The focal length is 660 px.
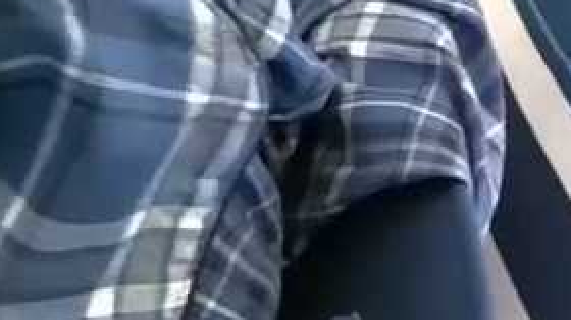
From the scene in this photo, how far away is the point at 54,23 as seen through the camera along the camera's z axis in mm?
122

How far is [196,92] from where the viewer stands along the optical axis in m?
0.14

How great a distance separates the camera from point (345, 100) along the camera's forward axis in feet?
0.67

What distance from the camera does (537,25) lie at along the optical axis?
33.7 cm

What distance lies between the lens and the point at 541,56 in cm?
33.0

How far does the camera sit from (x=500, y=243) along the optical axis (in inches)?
14.16

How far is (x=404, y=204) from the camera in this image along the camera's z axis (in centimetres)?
19.5
